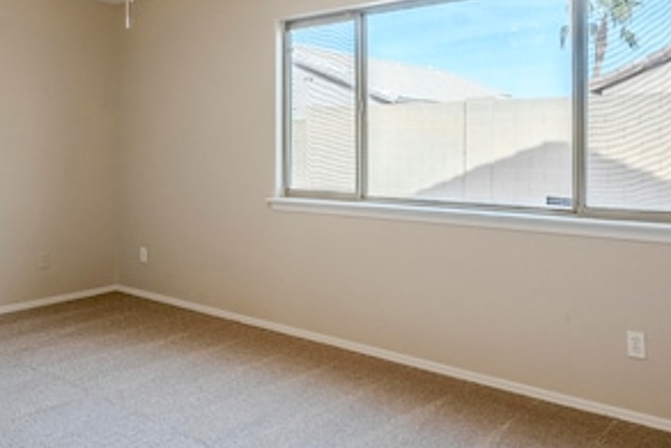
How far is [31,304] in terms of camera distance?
4925 mm

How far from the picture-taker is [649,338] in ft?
10.8

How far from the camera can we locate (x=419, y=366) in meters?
3.98

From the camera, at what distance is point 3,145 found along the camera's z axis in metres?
4.62

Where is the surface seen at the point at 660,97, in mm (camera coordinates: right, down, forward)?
(1509, -621, 3260)

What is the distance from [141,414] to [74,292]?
2506 millimetres

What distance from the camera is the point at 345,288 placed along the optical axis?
13.9 ft

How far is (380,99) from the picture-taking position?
4.18 meters

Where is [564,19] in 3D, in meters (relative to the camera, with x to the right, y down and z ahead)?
(1.17, -1.09, 3.48)

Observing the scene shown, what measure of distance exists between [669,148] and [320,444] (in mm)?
2123

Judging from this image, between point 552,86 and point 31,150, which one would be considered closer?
point 552,86

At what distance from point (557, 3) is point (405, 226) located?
1479 mm

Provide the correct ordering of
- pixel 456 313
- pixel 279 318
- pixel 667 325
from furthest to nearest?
pixel 279 318, pixel 456 313, pixel 667 325

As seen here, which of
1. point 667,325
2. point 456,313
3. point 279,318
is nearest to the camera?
point 667,325

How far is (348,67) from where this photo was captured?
427 centimetres

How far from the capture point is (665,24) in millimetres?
3219

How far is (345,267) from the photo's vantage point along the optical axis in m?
4.24

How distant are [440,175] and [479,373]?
3.71ft

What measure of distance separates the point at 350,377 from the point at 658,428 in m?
1.45

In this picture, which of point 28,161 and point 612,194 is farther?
point 28,161

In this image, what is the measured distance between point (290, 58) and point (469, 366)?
7.66ft

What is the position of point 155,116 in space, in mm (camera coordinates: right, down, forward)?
(-1543, -920, 5177)

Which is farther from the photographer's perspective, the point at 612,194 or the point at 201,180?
the point at 201,180
